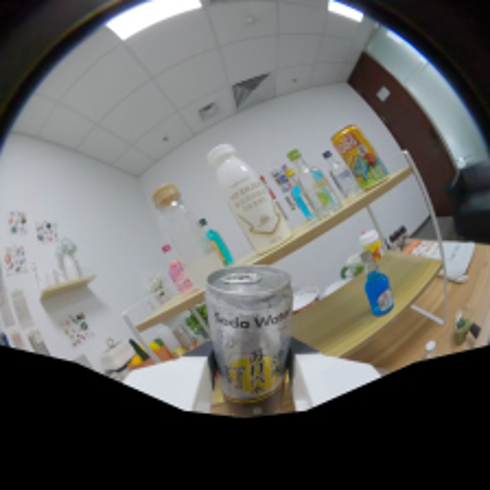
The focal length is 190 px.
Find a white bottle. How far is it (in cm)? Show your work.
Position in the image: (248, 197)
Edge pixels: (227, 205), (263, 184)
Span in the image = sqrt((263 - 227)^2 + (205 - 184)^2) = 42 px
Actual span: about 4.9 cm
Depth = focal length * actual span / span in the image = 190 * 4.9 / 42 = 22.2 cm
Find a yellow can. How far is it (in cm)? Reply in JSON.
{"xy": [359, 156], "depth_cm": 20.3}
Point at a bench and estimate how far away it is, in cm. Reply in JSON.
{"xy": [362, 320], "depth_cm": 23.8}
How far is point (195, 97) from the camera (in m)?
1.396
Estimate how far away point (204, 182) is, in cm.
206.4
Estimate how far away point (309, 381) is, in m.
0.064
